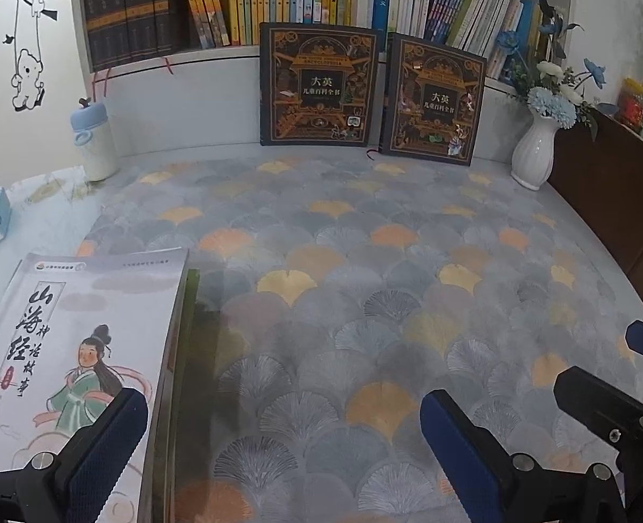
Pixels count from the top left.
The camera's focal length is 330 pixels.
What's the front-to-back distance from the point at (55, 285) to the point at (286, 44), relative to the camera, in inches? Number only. 10.0
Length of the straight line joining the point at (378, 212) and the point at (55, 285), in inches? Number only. 14.7
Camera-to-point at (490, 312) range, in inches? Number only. 12.3
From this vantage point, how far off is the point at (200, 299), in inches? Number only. 11.3
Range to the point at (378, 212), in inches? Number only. 16.8
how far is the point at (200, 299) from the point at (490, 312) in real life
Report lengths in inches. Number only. 11.5
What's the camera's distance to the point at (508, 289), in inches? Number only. 13.4
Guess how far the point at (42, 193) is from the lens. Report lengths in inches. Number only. 17.8
